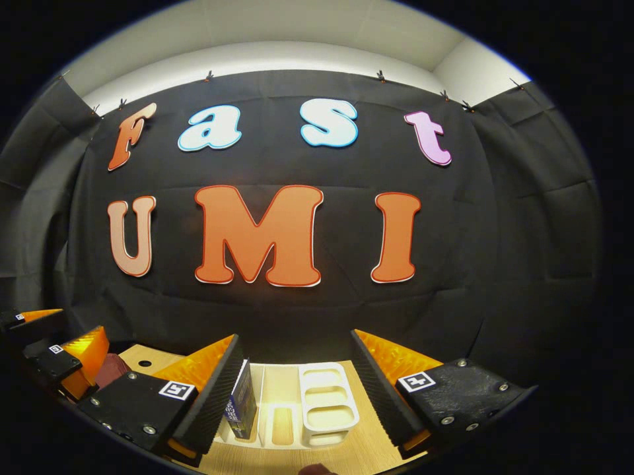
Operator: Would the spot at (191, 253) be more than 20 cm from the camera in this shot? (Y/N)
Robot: Y.
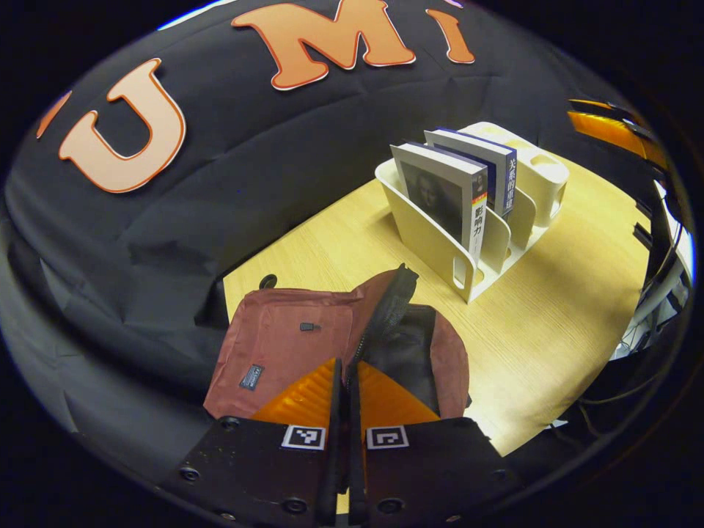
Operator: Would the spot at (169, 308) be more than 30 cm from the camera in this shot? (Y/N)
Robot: Y.
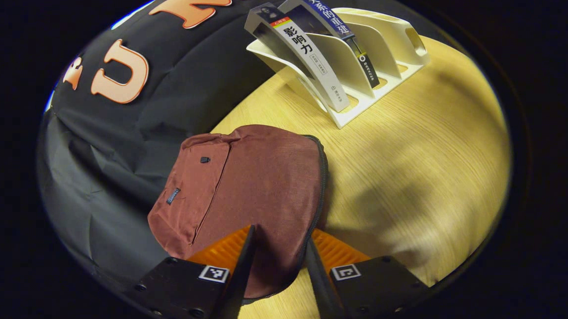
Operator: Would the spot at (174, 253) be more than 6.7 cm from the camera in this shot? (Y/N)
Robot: Y.
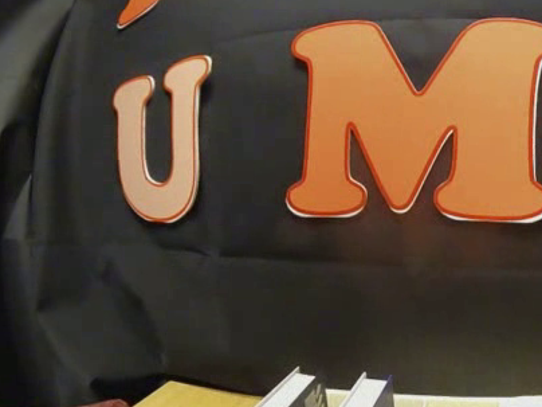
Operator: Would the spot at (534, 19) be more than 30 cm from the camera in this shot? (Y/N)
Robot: Y.
